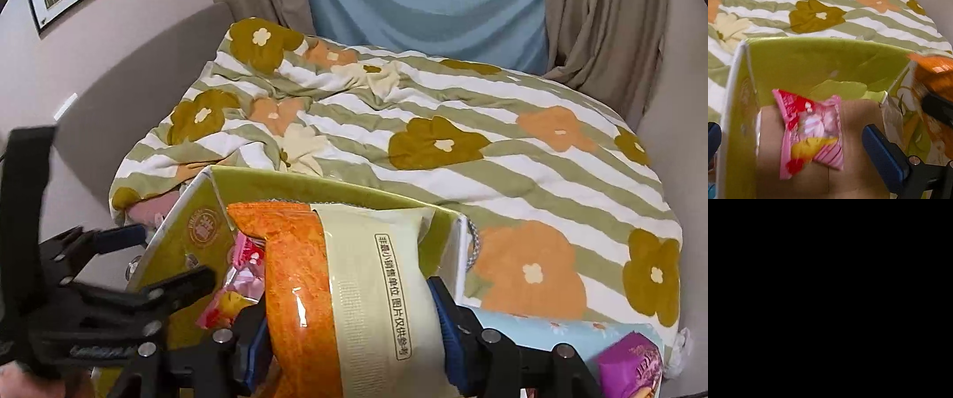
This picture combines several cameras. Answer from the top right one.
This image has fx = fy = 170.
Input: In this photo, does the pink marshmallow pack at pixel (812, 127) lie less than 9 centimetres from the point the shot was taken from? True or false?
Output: false
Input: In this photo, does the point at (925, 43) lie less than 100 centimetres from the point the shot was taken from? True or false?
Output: true
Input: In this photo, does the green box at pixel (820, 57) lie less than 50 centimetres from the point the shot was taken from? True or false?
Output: true
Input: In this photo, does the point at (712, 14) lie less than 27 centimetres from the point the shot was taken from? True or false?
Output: false
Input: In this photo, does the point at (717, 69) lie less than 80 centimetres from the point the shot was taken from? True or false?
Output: true
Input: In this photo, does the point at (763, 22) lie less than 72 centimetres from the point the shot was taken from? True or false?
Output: true
